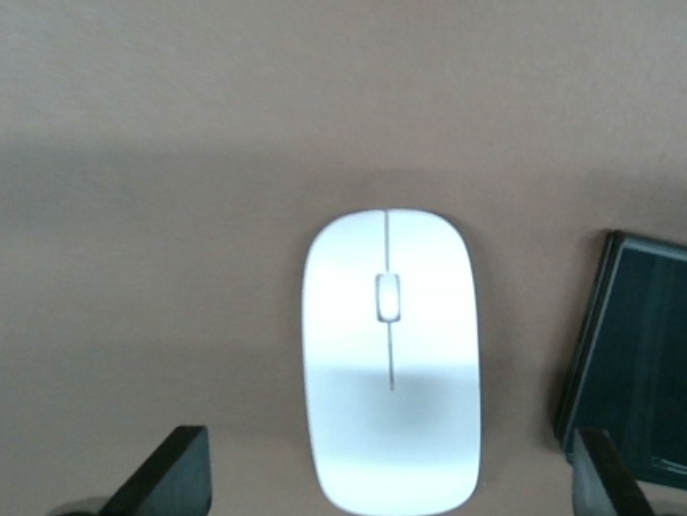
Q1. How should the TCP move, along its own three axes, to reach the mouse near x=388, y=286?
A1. left: 0.1 inches; up: 1.7 inches; forward: 1.5 inches

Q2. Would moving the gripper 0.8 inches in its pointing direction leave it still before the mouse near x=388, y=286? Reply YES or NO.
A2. YES

